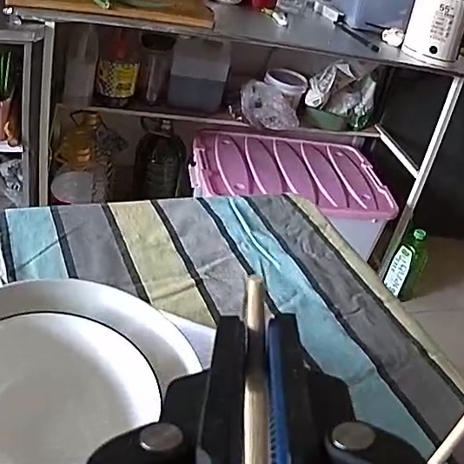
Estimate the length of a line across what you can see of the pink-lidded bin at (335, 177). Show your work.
Actual size ≈ 59.1 cm
Opposite edges: (195, 141), (395, 215)
Size in the image = √((395 − 195)² + (215 − 141)²) = 213 px
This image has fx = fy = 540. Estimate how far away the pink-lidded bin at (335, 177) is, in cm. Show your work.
Distance from the camera = focal length × actual size ÷ size in the image = 540 × 59.1 ÷ 213 = 149.8 cm
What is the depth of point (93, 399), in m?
0.28
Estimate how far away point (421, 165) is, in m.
1.43
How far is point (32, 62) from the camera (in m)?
1.01
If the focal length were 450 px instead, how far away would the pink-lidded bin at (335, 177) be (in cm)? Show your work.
Distance from the camera = focal length × actual size ÷ size in the image = 450 × 59.1 ÷ 213 = 124.9 cm
